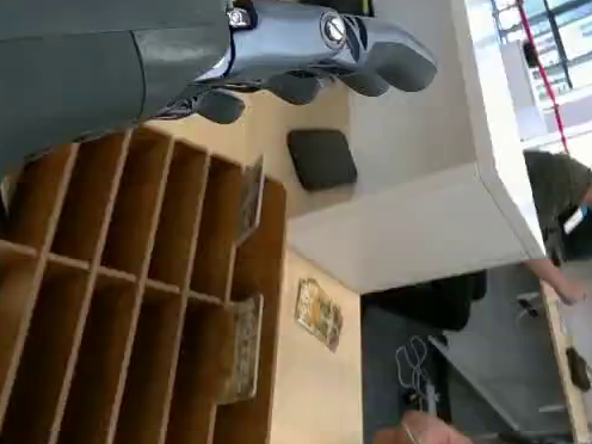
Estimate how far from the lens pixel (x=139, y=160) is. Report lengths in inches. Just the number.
13.0
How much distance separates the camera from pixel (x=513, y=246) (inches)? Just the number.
20.8
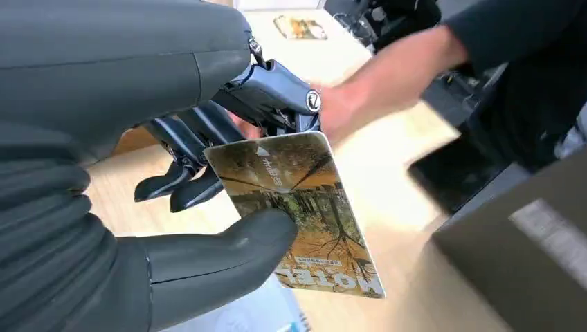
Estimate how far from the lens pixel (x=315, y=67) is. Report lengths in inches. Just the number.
18.5
